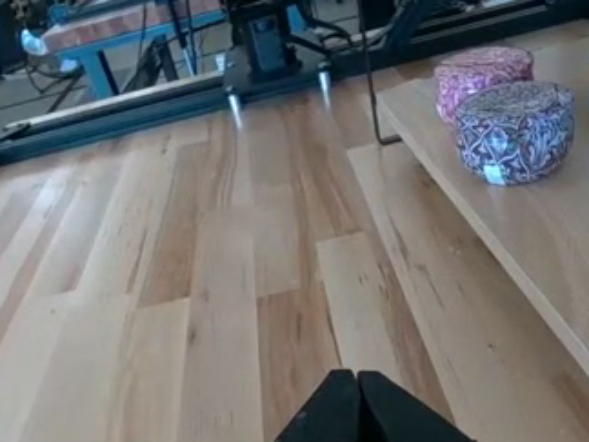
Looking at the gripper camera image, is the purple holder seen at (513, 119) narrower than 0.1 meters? yes
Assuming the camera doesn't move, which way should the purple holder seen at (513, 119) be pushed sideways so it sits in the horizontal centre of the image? left
